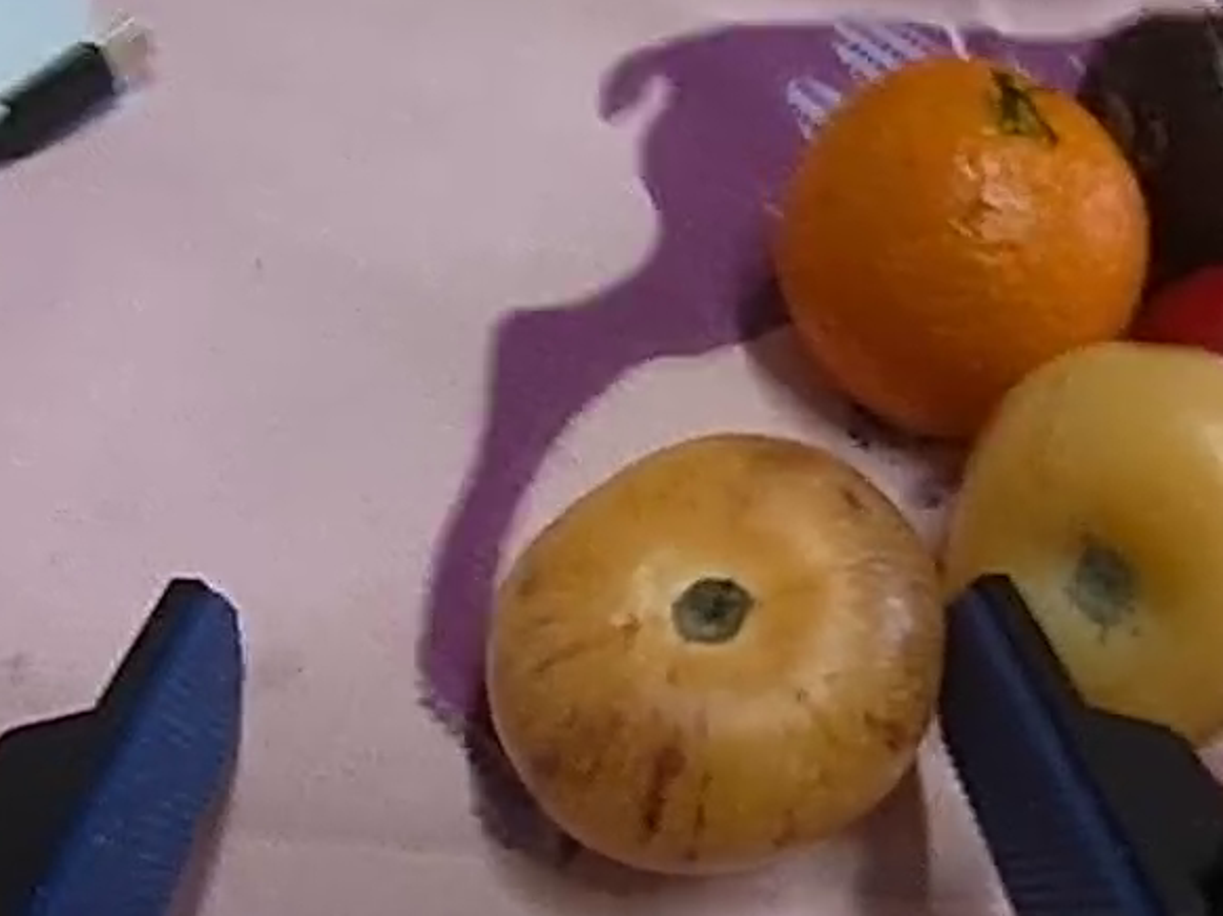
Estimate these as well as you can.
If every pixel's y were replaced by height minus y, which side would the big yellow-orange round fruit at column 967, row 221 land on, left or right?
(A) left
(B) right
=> (B)
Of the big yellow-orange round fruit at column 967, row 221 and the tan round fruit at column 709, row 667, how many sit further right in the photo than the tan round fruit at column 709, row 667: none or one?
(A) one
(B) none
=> (A)
